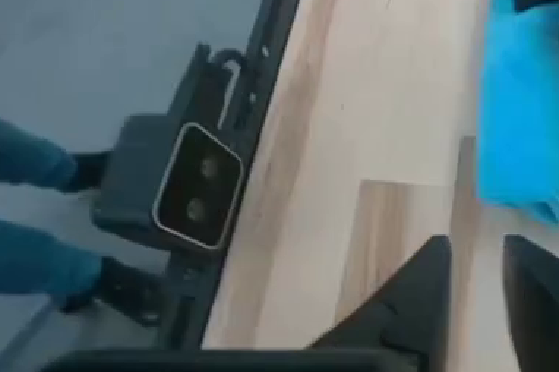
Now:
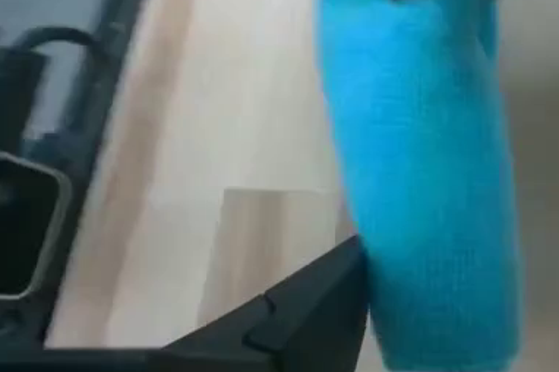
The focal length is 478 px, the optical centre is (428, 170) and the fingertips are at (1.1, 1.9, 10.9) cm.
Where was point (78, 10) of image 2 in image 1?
[236, 36]
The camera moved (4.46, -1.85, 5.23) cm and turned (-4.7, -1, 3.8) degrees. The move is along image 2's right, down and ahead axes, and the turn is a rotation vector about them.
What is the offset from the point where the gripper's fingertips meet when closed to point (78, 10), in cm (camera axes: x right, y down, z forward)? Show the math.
In image 1: (236, 36)
Lens distortion: small
Without the rotation = (236, 36) rotated by (4.7, 1, -3.8) degrees = (231, 7)
Shift in x = 231 − 78 = 153 px
Pixels from centre = 231 − 428 = -197 px
Depth = (focal length × move right − pixels from centre × move ahead) ÷ shift = (478 × 4.46 − (-197) × 5.23) ÷ 153 = (2131.88 − (-1030.31)) ÷ 153 = 3162.19 ÷ 153 = 20.7 cm
Right of the camera ≈ -15.4 cm
Down from the camera ≈ -7.0 cm
Offset = (right, down, depth) − fingertips = (-15.4, -7.0, 20.7) − (1.1, 1.9, 10.9) = (-16.5, -8.9, 9.8) cm
Between the fingers? no
